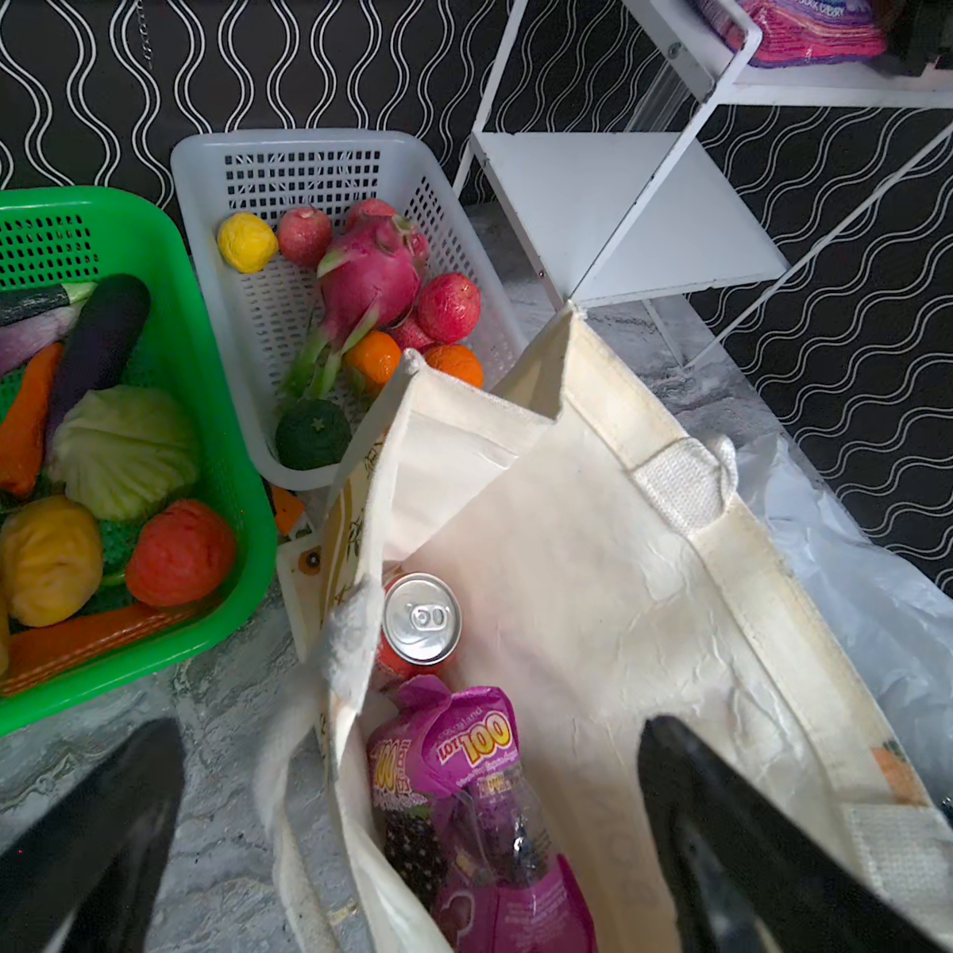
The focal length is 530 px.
Operator: In normalised coordinates running from -1 at the right edge to +1 at the left edge, is the round red vegetable at (179, 550)'s horizontal coordinate negative or positive?
Robot: positive
Operator: Is there more horizontal room between the round red vegetable at (179, 550) and the left edge of the photo than between it and the right edge?
Robot: no
Operator: If the column index for the cream tote at (574, 537) were accidentally copied from the red can at (419, 618), would it be too small or too large, with columns numbered left to right?
Robot: too small
